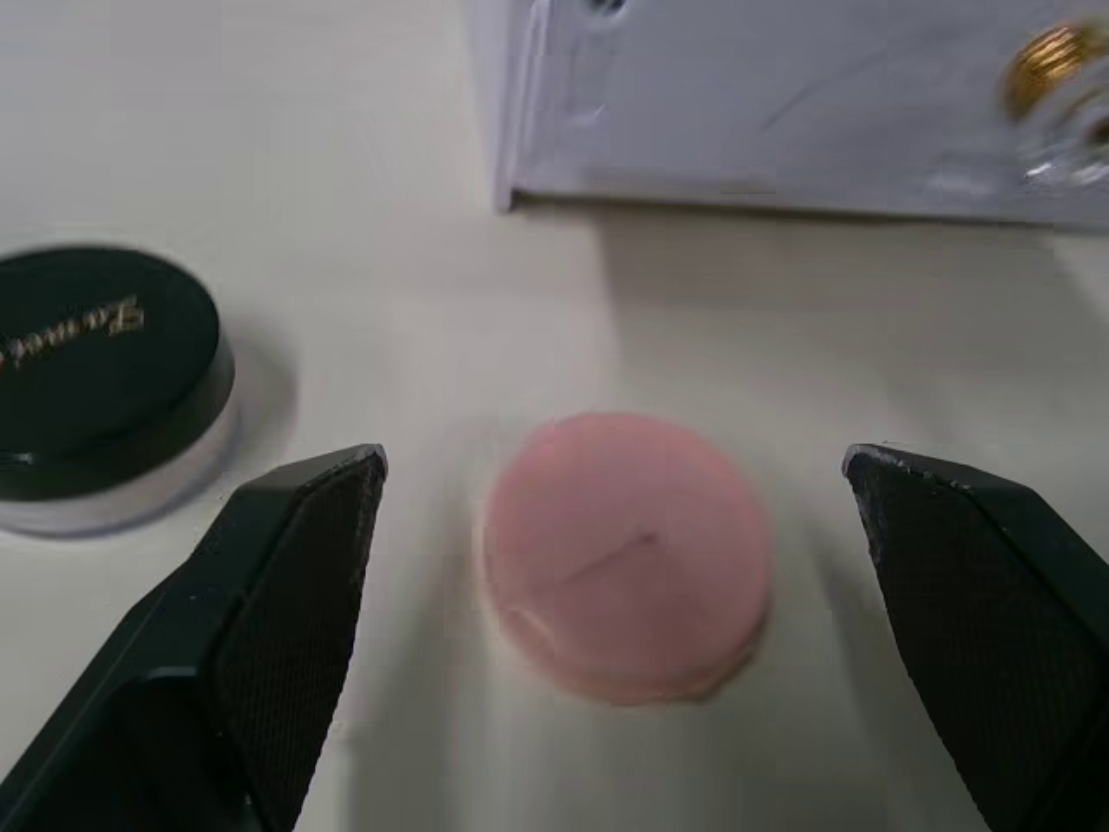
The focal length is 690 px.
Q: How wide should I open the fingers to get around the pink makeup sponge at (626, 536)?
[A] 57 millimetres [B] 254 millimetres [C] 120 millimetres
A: A
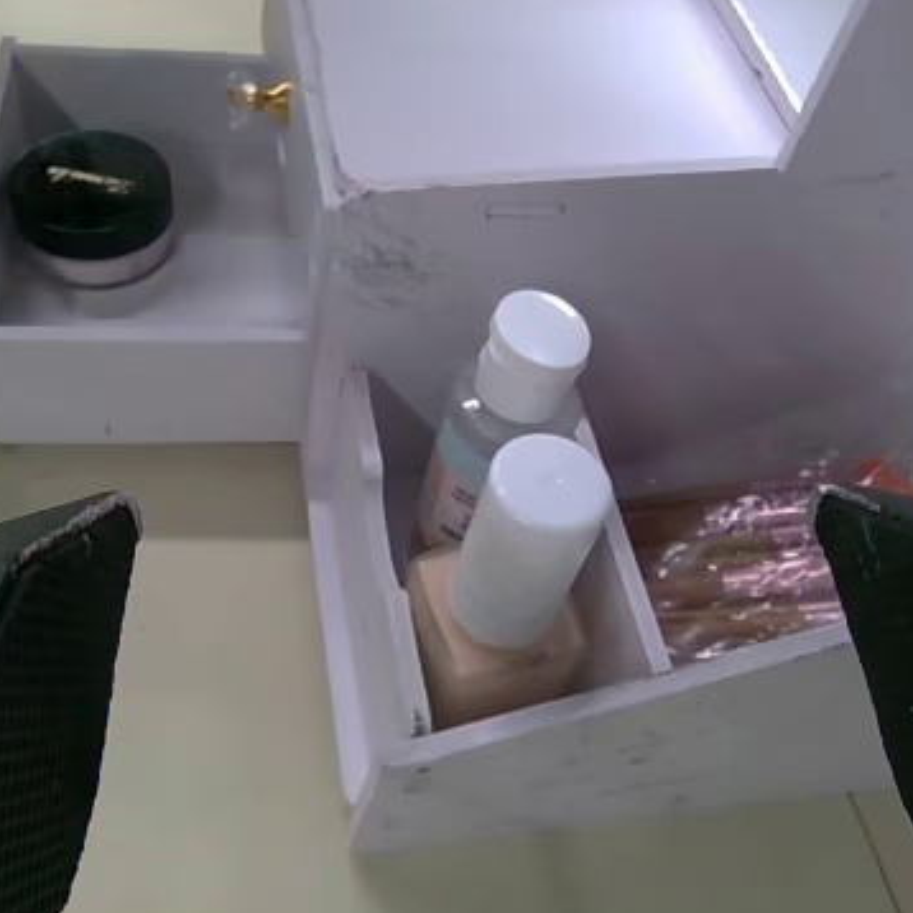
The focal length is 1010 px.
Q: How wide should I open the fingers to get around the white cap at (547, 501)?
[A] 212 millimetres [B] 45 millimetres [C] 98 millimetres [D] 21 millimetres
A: D
